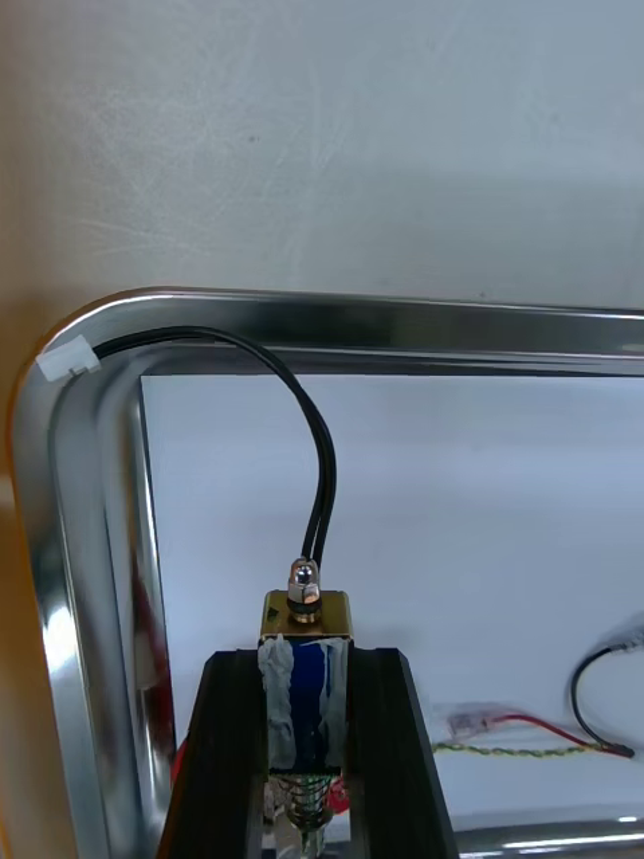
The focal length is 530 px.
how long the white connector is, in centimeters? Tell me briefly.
Roughly 1.2cm at its longest.
